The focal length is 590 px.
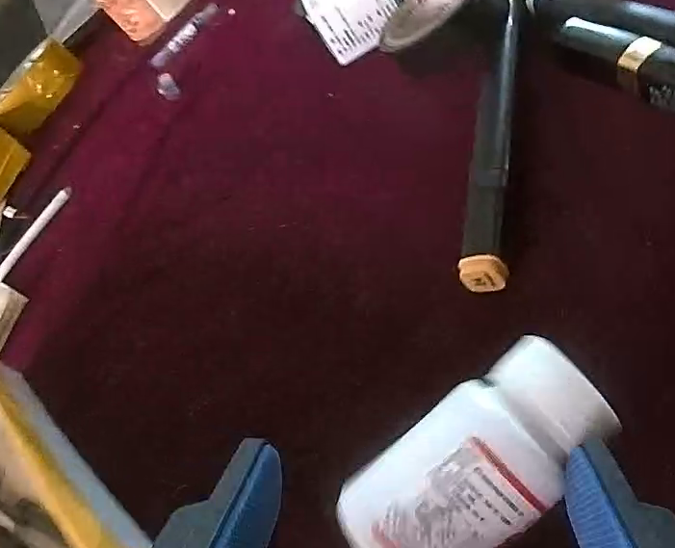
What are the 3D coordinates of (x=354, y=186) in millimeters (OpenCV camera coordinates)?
(6, -34, 228)

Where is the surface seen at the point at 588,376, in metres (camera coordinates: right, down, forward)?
(0.064, 0.026, 0.141)

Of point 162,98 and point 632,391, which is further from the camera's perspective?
point 162,98

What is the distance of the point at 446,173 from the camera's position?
0.676 feet

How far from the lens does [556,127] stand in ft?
0.625

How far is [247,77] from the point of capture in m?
0.331

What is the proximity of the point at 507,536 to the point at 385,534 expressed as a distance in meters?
0.025

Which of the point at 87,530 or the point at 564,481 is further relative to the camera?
the point at 87,530

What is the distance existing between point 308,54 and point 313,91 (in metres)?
0.040

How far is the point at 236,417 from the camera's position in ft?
0.651

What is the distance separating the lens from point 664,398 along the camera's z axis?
0.126 m

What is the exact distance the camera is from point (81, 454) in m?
0.237

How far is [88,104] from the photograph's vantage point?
475mm

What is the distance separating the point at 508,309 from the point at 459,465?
0.066 m

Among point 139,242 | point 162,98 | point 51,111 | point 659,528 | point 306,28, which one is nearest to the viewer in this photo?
point 659,528

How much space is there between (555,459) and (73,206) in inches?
14.08

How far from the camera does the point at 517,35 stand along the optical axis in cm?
21.0

